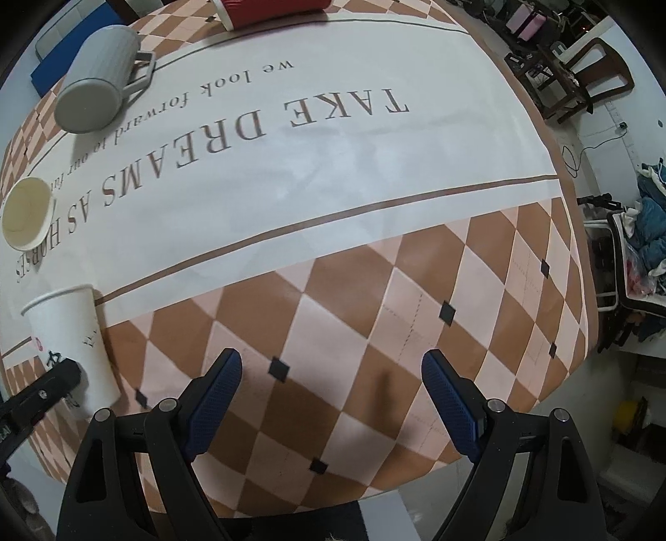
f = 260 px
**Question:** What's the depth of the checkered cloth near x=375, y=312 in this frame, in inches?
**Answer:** 5.7 inches

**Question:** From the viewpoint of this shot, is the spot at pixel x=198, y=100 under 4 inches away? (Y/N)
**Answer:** N

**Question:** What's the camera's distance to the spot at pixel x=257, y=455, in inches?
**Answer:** 5.4 inches

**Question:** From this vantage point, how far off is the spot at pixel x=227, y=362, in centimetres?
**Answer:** 9.6 centimetres

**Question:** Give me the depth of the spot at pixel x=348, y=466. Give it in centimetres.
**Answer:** 14.2 centimetres

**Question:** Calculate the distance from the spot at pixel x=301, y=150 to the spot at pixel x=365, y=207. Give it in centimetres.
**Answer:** 5.3 centimetres

